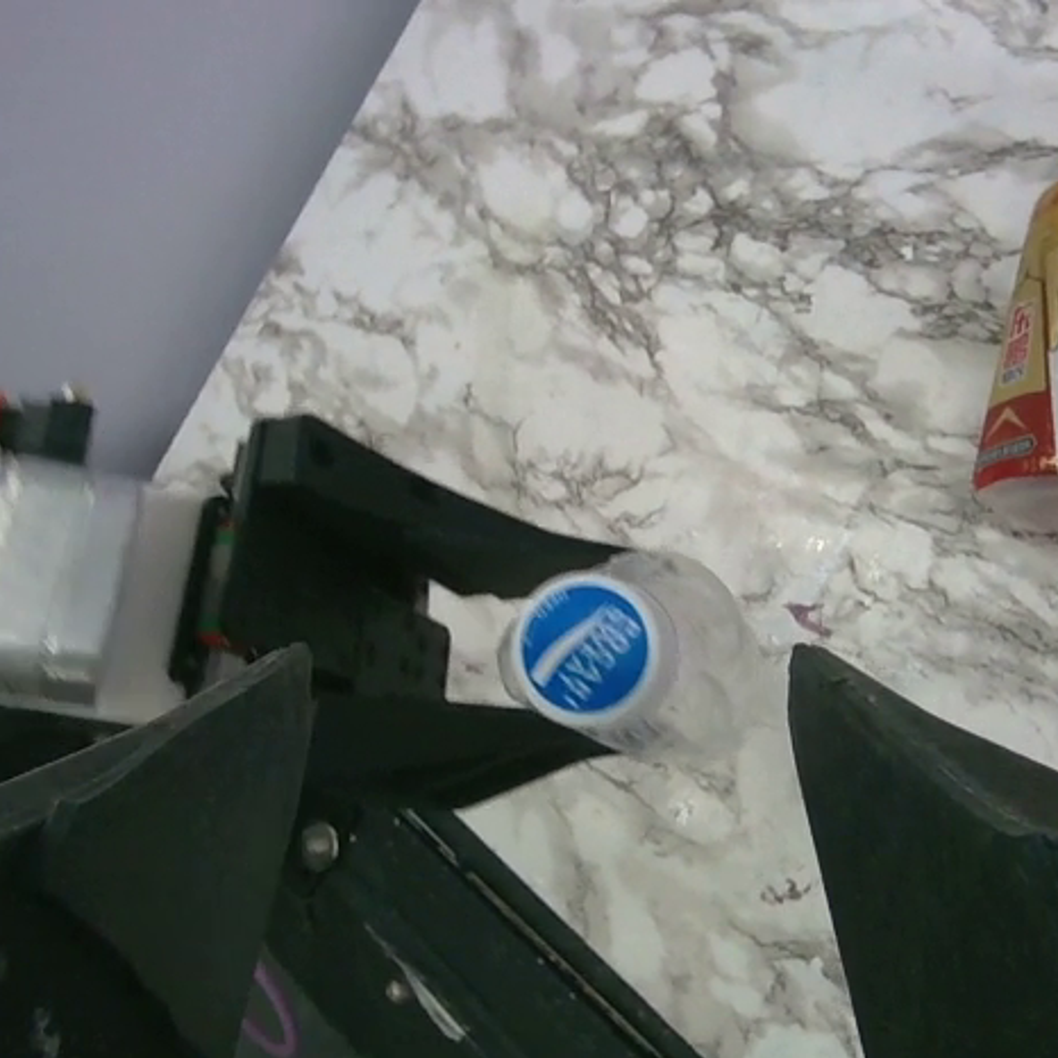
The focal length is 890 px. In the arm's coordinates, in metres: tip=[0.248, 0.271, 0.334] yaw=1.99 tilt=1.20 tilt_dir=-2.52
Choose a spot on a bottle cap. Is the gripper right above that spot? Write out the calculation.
Bottle cap: at (586, 664)
Spot straight below the gripper: (597, 681)
Offset right in the image ≈ -0.002 m
Offset up in the image ≈ 0.004 m
Image right, in the arm's axes = (cos(yaw), sin(yaw)) = (cos(1.99), sin(1.99)) = (-0.407, 0.913)
Image up, in the arm's axes = (-sin(yaw), cos(yaw)) = (-0.913, -0.407)
Move = offset right × image right + offset up × image up = -0.002 × (-0.407, 0.913) + 0.004 × (-0.913, -0.407) = (-0.003, -0.003) m
Target = tip + move = (0.248, 0.271) + (-0.003, -0.003) = (0.245, 0.268) m
Length of the move = √((-0.003)² + (-0.003)²) = 0.004 m
Lined up (within 0.02 m)? 0.004 < 0.02, so yes
